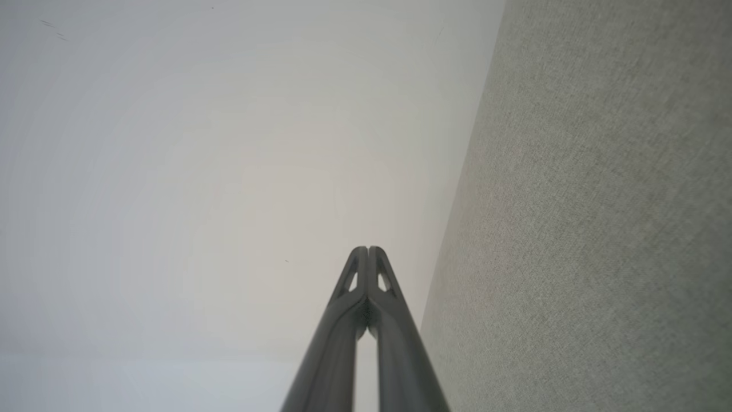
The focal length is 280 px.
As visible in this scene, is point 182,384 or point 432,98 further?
point 182,384

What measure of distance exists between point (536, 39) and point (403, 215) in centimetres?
42.3

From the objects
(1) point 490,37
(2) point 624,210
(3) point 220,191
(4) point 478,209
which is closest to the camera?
(2) point 624,210

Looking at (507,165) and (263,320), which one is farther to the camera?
(263,320)

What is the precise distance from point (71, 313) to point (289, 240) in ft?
1.974

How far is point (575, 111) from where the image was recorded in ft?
0.517

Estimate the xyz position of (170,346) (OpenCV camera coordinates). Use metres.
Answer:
(-0.537, 0.390, 0.759)

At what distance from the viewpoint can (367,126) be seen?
1.680ft

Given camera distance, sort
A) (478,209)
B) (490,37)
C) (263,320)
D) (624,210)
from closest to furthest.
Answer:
1. (624,210)
2. (478,209)
3. (490,37)
4. (263,320)

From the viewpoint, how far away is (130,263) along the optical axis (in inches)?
24.24

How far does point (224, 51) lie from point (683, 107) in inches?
20.47

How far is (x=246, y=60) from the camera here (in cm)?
44.7

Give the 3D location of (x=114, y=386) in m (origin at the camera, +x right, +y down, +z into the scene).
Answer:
(-0.739, 0.535, 0.790)

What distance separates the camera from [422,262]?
64.6 centimetres

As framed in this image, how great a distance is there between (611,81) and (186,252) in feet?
2.355

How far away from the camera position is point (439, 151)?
54.5 centimetres

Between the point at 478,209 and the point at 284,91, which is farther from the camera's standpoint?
the point at 284,91

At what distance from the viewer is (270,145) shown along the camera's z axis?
515 mm

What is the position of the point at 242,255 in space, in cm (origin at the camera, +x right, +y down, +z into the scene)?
(-27.3, 11.4, 62.6)

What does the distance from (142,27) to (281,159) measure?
278 millimetres

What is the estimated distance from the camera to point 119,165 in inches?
19.88

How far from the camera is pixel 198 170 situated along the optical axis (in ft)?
1.722

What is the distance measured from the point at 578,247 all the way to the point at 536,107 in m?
0.100
